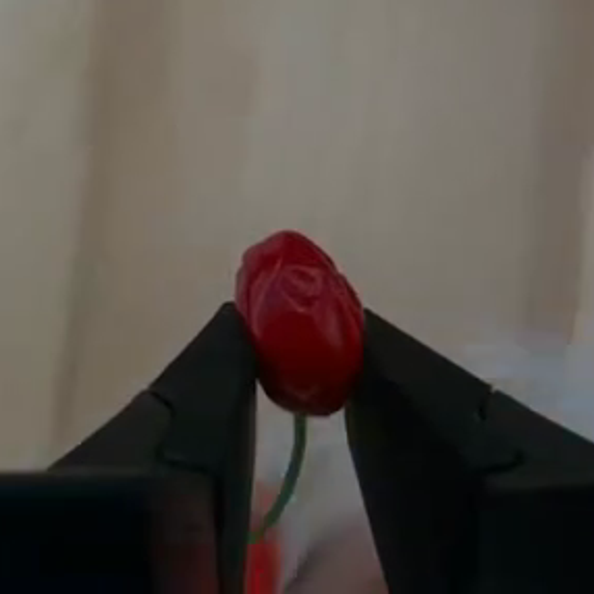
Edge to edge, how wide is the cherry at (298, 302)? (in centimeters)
Around 1.6 cm
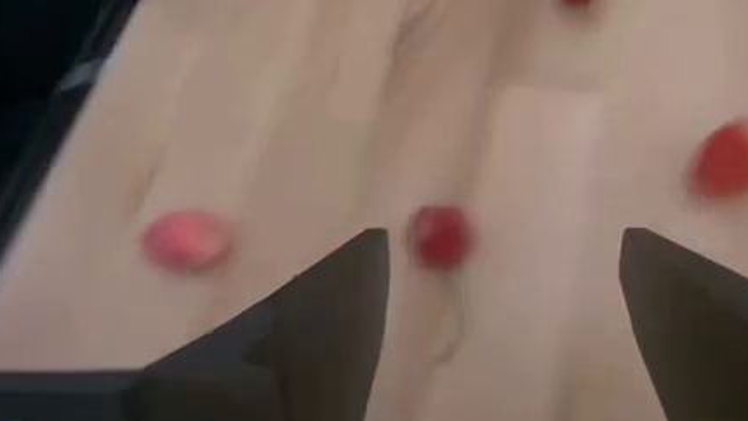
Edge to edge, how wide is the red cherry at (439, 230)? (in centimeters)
Around 2.2 cm
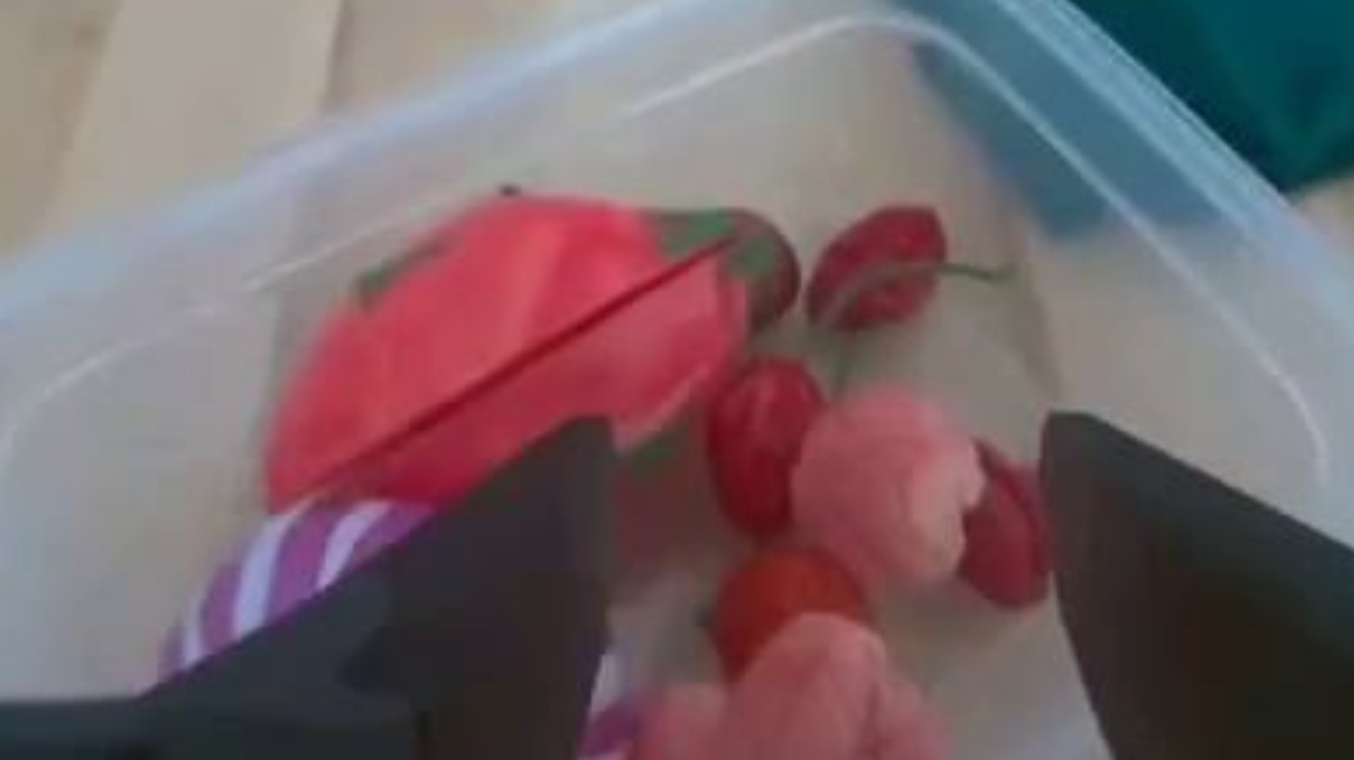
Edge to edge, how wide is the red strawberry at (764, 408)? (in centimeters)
Around 1.3 cm
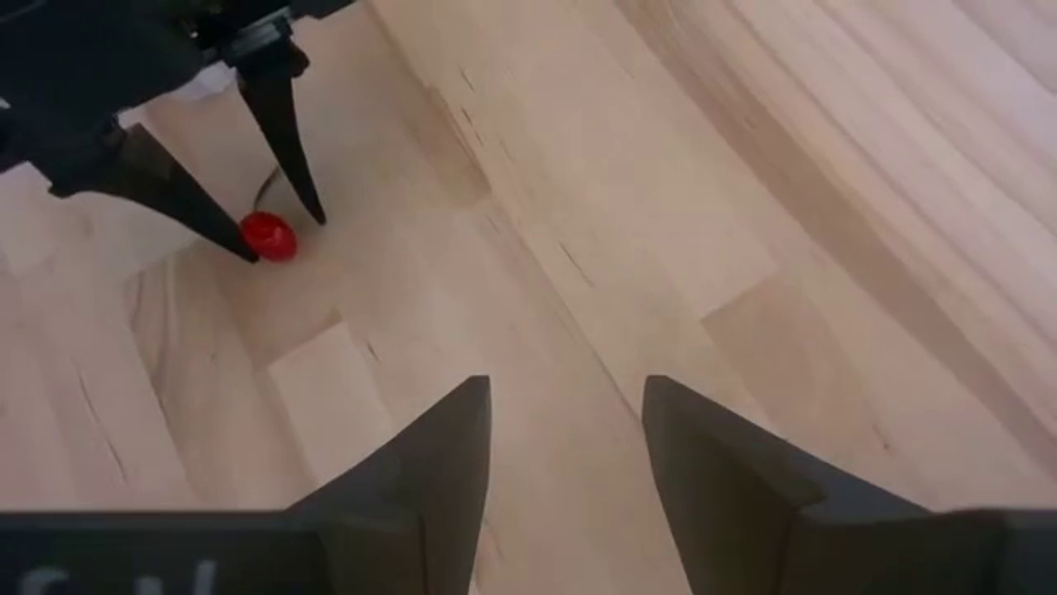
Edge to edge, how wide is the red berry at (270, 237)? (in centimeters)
Around 2.6 cm
